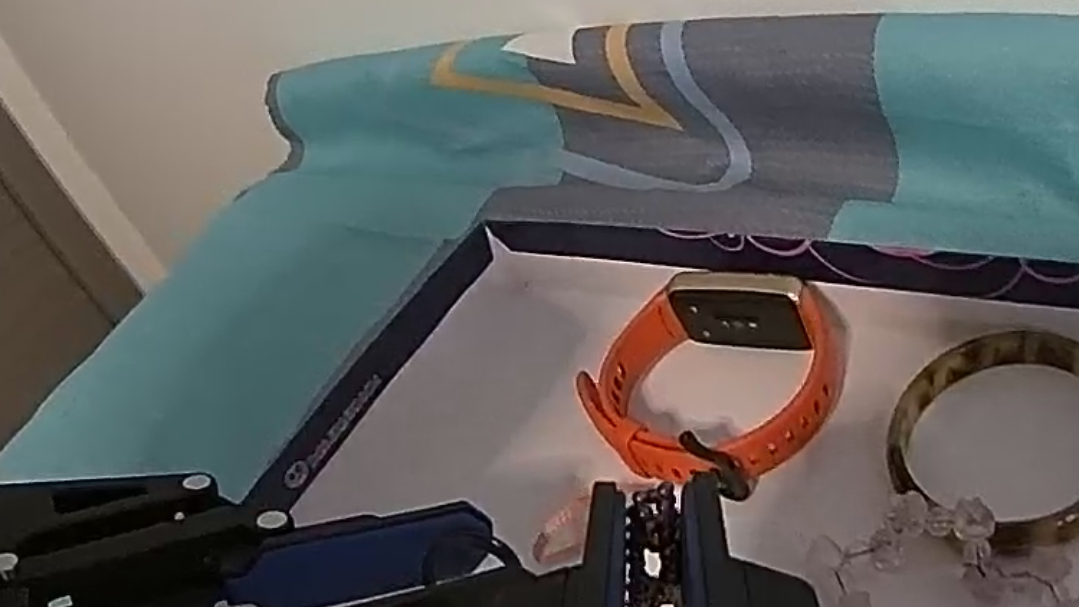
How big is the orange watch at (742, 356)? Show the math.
Actual size ≈ 6.7 cm
Edges: (631, 468), (813, 286)
Size in the image = √((813 - 631)² + (468 - 286)²) = 257 px
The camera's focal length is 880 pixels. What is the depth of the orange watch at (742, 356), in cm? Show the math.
Distance from the camera = focal length × actual size / size in the image = 880 × 6.7 / 257 = 22.9 cm
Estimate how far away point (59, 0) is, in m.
0.78
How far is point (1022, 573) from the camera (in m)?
0.17
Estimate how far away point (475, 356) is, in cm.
29.0
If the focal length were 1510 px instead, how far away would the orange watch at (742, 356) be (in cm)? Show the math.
Distance from the camera = focal length × actual size / size in the image = 1510 × 6.7 / 257 = 39.4 cm
